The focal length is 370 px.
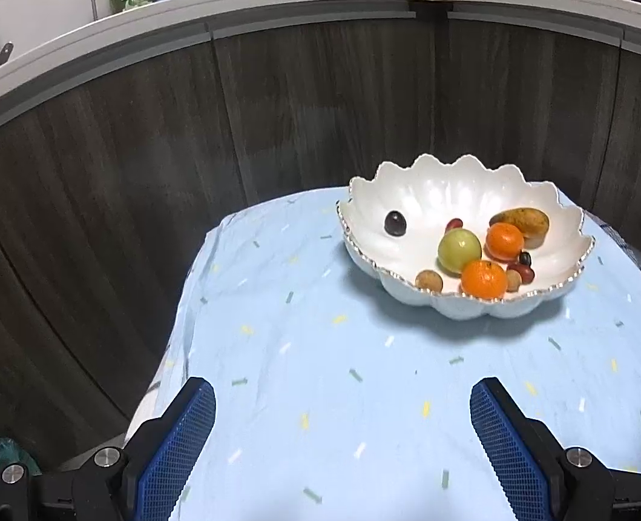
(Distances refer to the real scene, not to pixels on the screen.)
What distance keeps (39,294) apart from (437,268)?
587 mm

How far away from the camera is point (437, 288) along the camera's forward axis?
0.356m

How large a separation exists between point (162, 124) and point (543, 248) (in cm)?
53.5

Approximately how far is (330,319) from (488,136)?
52.2cm

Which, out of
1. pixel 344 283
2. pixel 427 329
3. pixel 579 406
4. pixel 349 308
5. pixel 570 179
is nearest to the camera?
pixel 579 406

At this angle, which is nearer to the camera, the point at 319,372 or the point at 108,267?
the point at 319,372

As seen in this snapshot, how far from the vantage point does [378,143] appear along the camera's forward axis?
0.708 meters

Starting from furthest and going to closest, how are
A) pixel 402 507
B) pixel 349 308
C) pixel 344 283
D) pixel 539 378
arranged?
pixel 344 283, pixel 349 308, pixel 539 378, pixel 402 507

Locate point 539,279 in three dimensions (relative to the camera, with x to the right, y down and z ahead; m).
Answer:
(0.237, 0.018, 0.354)

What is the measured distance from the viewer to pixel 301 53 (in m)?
0.534

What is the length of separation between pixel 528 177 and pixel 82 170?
742 millimetres

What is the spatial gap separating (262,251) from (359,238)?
0.131m

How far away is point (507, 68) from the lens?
0.537m

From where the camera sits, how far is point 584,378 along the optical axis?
261 mm

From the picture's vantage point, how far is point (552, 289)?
27.9 centimetres

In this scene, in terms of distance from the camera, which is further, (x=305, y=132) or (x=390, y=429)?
(x=305, y=132)

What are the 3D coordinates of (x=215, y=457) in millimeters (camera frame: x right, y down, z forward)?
(-85, 154, 256)

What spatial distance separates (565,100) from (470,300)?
0.450 metres

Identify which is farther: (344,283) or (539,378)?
(344,283)

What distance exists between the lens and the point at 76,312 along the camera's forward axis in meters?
0.522

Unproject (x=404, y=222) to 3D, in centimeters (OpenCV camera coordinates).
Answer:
(10.2, -4.7, 44.8)

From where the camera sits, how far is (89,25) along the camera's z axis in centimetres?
33.3

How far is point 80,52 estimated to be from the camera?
1.133 feet
